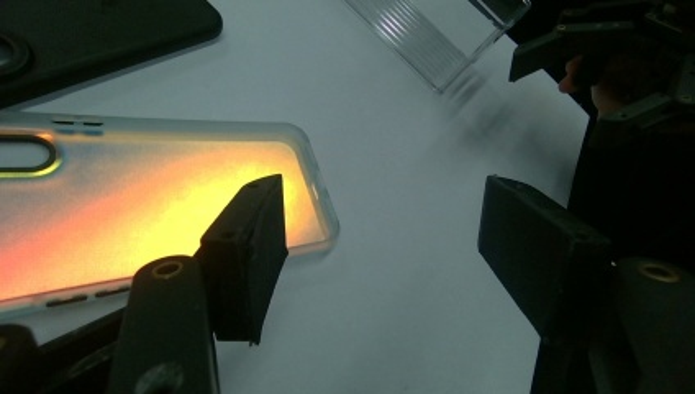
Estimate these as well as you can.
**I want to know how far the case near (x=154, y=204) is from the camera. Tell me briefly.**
15.1 cm or so.

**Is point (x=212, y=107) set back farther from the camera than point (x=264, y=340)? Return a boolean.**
true

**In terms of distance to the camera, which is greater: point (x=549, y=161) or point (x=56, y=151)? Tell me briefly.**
Point (x=549, y=161) is deeper.

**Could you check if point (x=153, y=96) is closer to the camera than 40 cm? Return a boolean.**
true

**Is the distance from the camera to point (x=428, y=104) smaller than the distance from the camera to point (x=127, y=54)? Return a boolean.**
false

